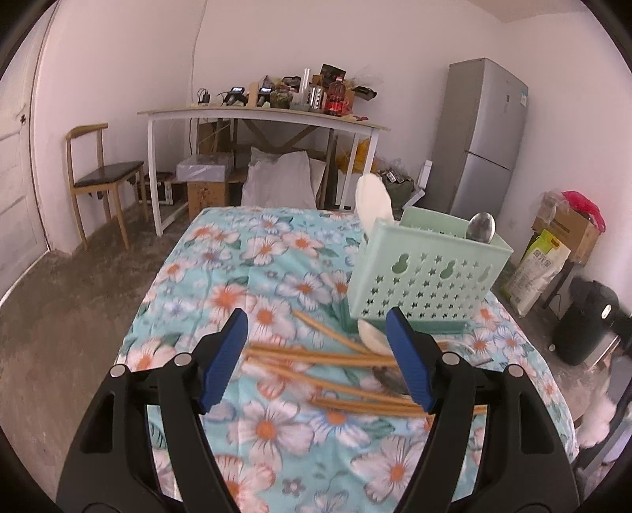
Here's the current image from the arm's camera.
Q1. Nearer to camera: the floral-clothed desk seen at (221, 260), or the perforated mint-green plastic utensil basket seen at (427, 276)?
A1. That's the perforated mint-green plastic utensil basket.

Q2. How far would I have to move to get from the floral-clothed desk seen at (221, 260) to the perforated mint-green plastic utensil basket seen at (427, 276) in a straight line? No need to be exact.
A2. About 27 cm.

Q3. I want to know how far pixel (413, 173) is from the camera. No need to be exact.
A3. Its depth is about 222 cm.

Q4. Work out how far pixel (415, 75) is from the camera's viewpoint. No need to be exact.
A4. Depth: 172 cm.

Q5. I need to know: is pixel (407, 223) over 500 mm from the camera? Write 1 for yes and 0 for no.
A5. 0

